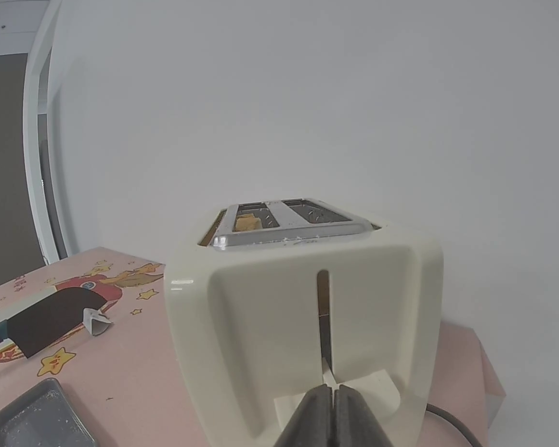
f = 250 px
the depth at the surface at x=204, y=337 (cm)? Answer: 7.8 centimeters
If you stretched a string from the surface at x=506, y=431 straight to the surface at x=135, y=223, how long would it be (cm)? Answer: 90.0 centimeters
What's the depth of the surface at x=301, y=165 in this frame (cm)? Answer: 32.4 centimeters
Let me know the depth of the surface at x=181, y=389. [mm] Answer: 209 millimeters
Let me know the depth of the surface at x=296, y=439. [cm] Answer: 5.3 centimeters
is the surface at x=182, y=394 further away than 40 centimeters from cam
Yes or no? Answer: No
